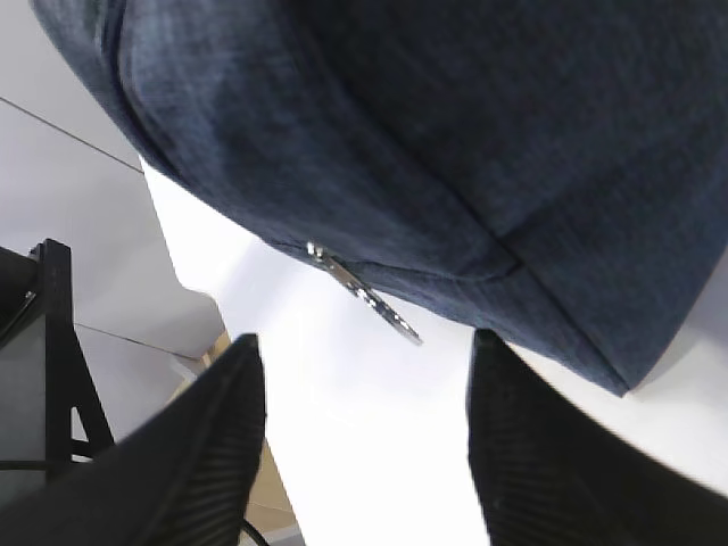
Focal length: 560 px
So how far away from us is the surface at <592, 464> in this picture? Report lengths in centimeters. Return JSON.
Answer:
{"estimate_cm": 7}
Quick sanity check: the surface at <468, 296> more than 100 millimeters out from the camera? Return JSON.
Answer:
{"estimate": true}
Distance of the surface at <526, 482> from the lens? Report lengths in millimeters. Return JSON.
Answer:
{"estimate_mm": 83}
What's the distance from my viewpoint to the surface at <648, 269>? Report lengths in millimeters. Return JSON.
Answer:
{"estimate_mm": 146}
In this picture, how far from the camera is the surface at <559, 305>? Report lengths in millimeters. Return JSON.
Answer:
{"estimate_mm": 140}
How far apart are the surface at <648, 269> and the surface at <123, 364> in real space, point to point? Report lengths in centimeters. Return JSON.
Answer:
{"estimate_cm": 153}
